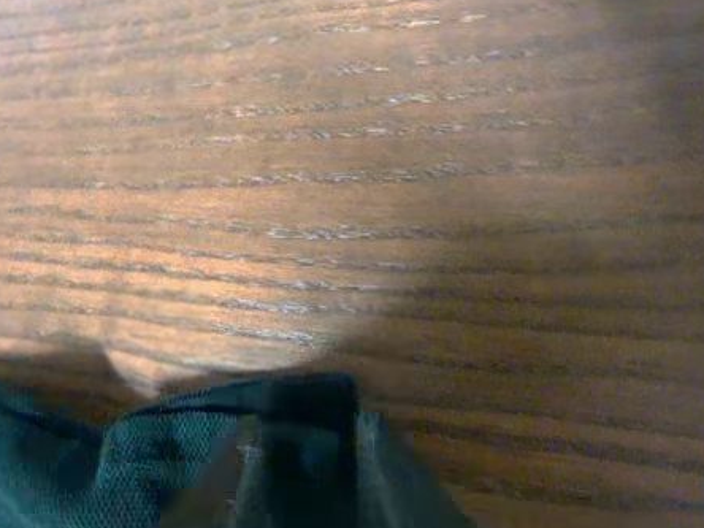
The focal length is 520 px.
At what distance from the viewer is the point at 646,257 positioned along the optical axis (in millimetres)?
92

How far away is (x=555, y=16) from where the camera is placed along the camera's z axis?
10.0 cm

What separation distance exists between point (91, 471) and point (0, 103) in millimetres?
99

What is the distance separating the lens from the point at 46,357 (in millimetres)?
118

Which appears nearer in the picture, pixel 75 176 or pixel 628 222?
pixel 628 222

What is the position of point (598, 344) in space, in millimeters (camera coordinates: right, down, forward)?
(42, 14, 92)

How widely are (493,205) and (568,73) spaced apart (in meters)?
0.03

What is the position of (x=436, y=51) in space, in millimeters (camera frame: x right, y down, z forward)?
(17, -42, 104)

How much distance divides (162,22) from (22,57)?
1.72 inches

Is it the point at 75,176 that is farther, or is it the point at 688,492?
the point at 75,176

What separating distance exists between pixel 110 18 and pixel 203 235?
6.4 centimetres

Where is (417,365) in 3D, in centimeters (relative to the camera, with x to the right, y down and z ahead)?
(1.2, 1.9, 9.9)

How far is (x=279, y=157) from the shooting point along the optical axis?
11.0 centimetres

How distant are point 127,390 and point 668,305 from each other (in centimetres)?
10.8

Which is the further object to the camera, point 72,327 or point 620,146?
point 72,327

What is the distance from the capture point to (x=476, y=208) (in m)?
0.10

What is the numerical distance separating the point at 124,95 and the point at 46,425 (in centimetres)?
8.2

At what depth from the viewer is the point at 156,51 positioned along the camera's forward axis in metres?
0.12

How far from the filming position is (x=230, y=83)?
11.5 centimetres

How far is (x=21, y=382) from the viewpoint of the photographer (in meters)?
0.12

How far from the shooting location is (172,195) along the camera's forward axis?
0.12 m
